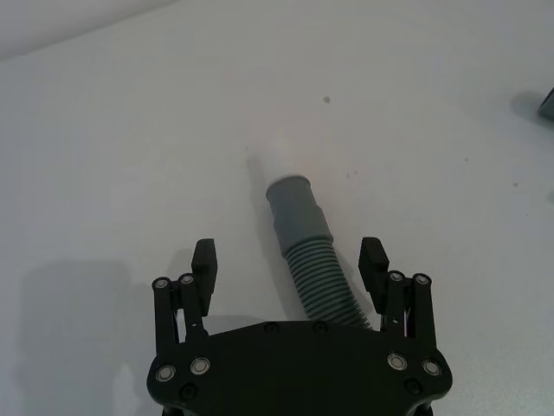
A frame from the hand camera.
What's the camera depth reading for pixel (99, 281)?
202 mm
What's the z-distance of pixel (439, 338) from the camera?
174 mm
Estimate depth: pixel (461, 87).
263 mm
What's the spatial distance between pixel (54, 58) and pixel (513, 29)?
408 mm
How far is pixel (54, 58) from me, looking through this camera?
309 mm
